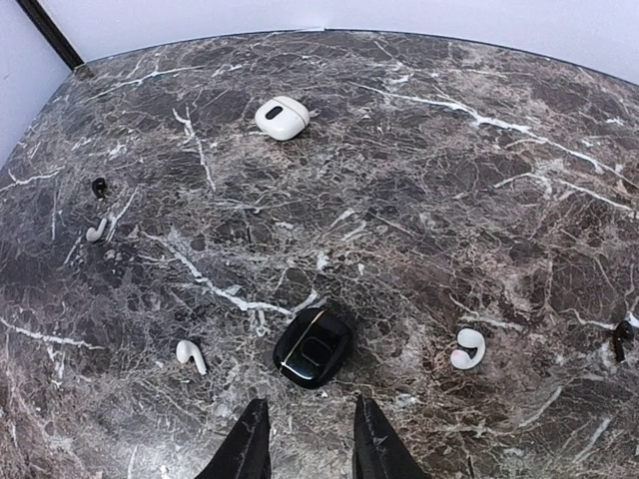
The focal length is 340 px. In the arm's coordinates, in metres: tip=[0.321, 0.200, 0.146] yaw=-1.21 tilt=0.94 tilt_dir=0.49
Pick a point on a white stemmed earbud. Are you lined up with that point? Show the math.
White stemmed earbud: pixel (94, 235)
Spot straight below the gripper: (349, 409)
Error right in the image ≈ -0.265 m
Error up in the image ≈ 0.161 m
Image right, in the arm's axes = (cos(yaw), sin(yaw)) = (cos(-1.21), sin(-1.21)) = (0.353, -0.936)
Image up, in the arm's axes = (-sin(yaw), cos(yaw)) = (0.936, 0.353)
Move = error right * image right + error up * image up = -0.265 * (0.353, -0.936) + 0.161 * (0.936, 0.353) = (0.057, 0.305) m
Target = tip + move = (0.321, 0.200) + (0.057, 0.305) = (0.378, 0.505) m
Length of the move = sqrt(0.057^2 + 0.305^2) = 0.310 m
Lined up (within 0.02 m)? 0.310 >= 0.02, so no
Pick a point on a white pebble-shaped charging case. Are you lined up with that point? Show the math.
White pebble-shaped charging case: pixel (283, 117)
Spot straight below the gripper: (349, 409)
Error right in the image ≈ -0.045 m
Error up in the image ≈ 0.251 m
Image right, in the arm's axes = (cos(yaw), sin(yaw)) = (cos(-1.21), sin(-1.21)) = (0.353, -0.936)
Image up, in the arm's axes = (-sin(yaw), cos(yaw)) = (0.936, 0.353)
Move = error right * image right + error up * image up = -0.045 * (0.353, -0.936) + 0.251 * (0.936, 0.353) = (0.219, 0.131) m
Target = tip + move = (0.321, 0.200) + (0.219, 0.131) = (0.540, 0.331) m
Length of the move = sqrt(0.219^2 + 0.131^2) = 0.255 m
Lined up (within 0.02 m)? 0.255 >= 0.02, so no
